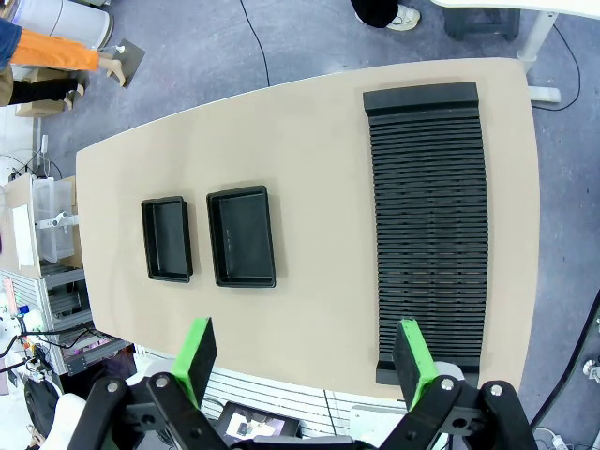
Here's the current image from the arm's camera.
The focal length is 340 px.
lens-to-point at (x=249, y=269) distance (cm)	66.6
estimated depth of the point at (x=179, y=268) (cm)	74.6
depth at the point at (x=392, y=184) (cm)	51.2
